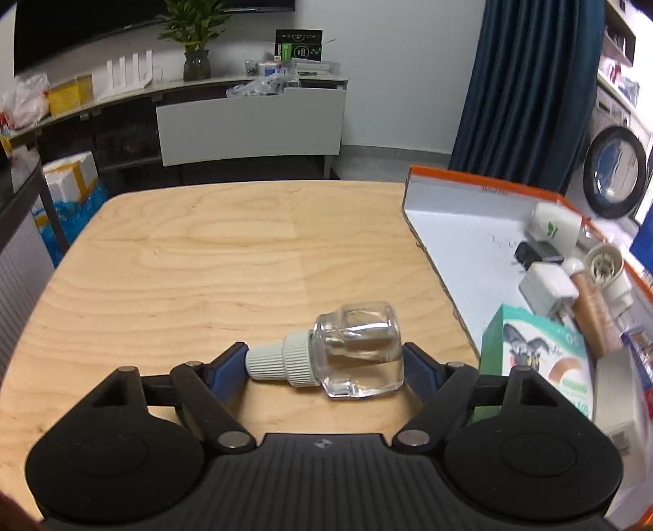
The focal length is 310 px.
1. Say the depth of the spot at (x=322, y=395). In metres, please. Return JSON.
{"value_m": 0.147}
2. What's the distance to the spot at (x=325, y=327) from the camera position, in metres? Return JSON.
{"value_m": 0.125}
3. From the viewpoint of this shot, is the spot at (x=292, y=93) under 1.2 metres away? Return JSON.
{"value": true}
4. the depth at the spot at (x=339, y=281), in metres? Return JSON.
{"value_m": 0.212}
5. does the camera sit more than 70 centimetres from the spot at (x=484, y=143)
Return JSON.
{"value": true}
